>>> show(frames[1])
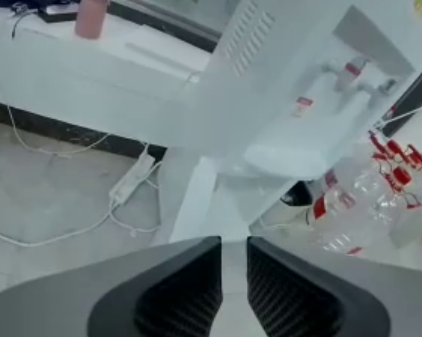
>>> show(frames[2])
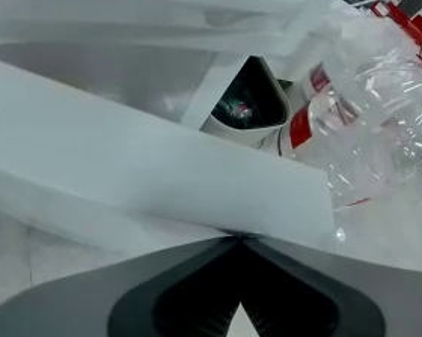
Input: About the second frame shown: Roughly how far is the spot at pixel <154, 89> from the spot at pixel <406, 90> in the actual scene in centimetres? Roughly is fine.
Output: ~37 centimetres
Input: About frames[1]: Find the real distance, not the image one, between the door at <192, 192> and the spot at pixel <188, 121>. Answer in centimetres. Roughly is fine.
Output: ~28 centimetres
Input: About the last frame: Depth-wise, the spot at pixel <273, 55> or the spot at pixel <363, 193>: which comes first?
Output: the spot at pixel <273, 55>
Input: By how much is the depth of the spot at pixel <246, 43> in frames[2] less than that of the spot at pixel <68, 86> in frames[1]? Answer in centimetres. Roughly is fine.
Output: 46 centimetres
